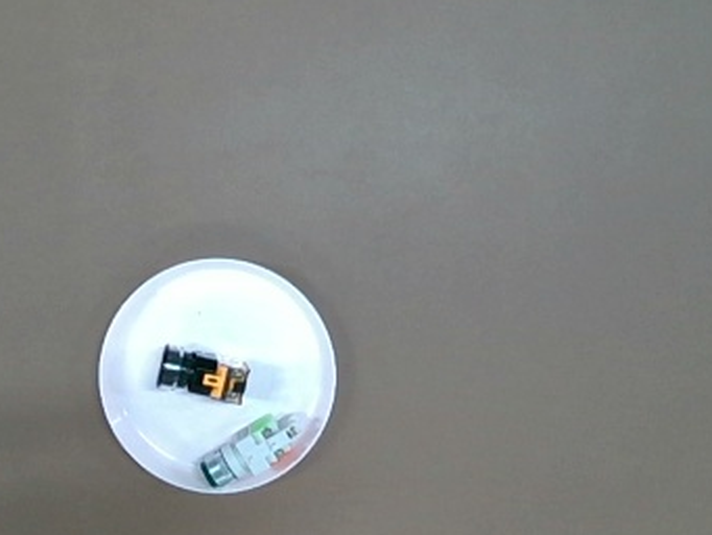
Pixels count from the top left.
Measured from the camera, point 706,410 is 68.2 cm away.
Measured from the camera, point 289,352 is 64.0 cm away.
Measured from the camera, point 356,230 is 64.5 cm away.
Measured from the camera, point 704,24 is 67.0 cm away.
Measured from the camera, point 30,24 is 61.0 cm away.
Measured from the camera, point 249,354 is 63.8 cm away.
